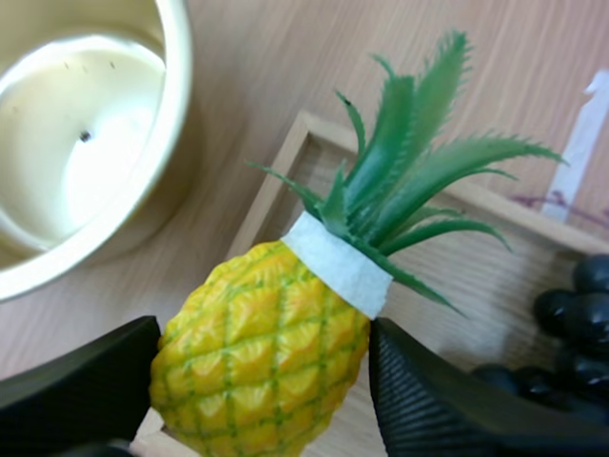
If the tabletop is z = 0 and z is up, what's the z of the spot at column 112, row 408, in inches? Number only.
3.8

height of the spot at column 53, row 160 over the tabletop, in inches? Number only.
0.0

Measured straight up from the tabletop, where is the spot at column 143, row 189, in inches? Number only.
2.8

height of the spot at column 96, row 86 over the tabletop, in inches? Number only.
0.0

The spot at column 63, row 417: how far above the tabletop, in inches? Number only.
4.5

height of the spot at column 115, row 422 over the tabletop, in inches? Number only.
3.8

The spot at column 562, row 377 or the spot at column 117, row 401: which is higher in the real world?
spot at column 117, row 401

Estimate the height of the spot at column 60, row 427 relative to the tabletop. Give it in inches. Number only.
4.5

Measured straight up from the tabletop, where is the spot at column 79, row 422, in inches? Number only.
4.3

